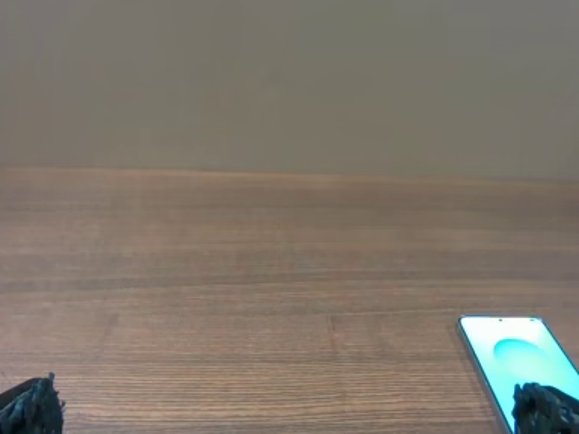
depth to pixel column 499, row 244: 50 cm
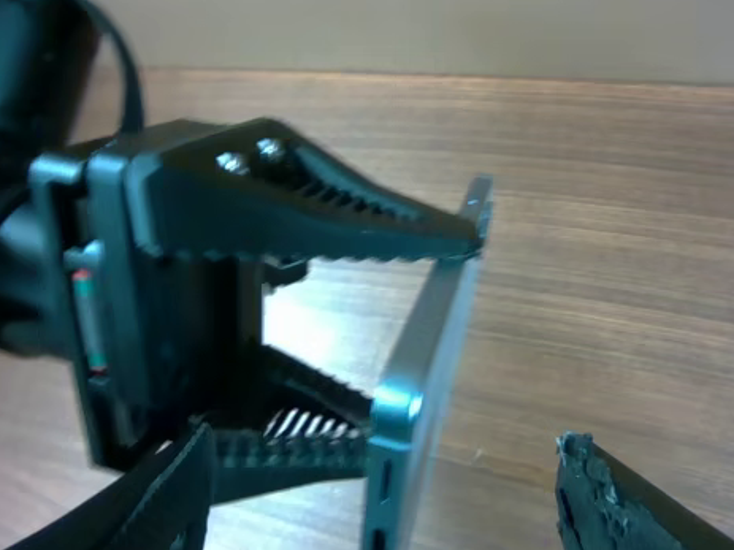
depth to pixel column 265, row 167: 15 cm
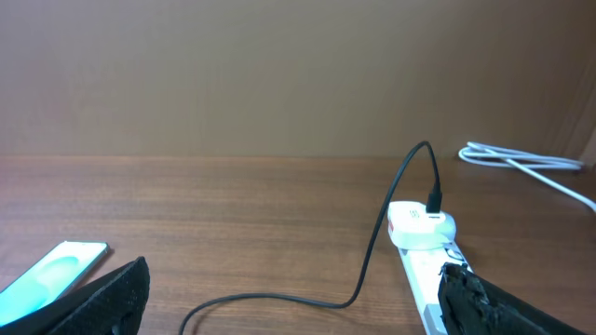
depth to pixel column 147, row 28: 55 cm
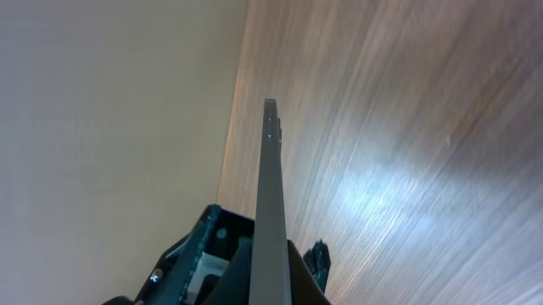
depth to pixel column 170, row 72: 45 cm
